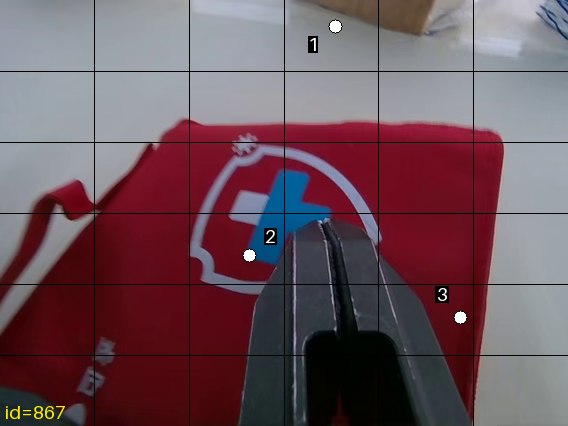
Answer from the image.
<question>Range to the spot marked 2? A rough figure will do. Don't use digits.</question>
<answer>one hundred twenty-one millimetres</answer>
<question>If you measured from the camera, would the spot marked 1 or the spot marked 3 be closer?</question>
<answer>the spot marked 3</answer>
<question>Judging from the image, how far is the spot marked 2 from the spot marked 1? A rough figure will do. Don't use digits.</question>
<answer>three hundred forty-seven millimetres</answer>
